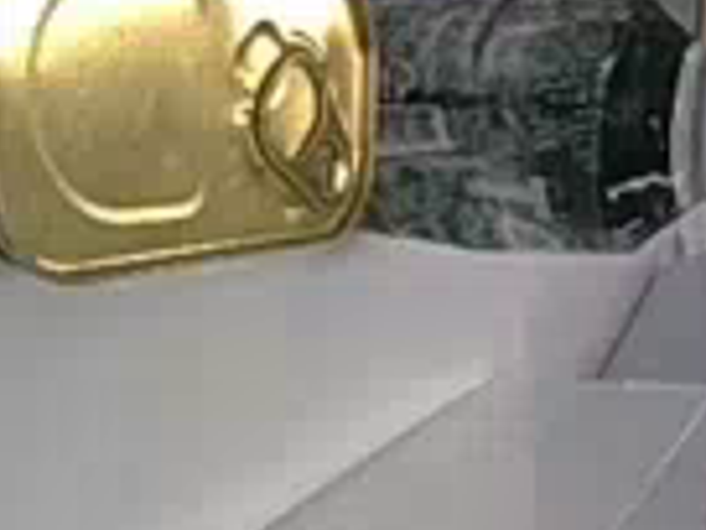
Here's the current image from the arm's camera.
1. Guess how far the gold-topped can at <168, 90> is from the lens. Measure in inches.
Depth: 7.4 in.
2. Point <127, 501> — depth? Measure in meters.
It's 0.271 m away.
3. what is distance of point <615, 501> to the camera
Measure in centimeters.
Point <615, 501> sits about 30.1 cm away.
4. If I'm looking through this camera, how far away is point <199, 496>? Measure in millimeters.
The camera is 293 mm from point <199, 496>.
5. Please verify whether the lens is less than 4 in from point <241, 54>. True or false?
False
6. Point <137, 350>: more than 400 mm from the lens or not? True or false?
False
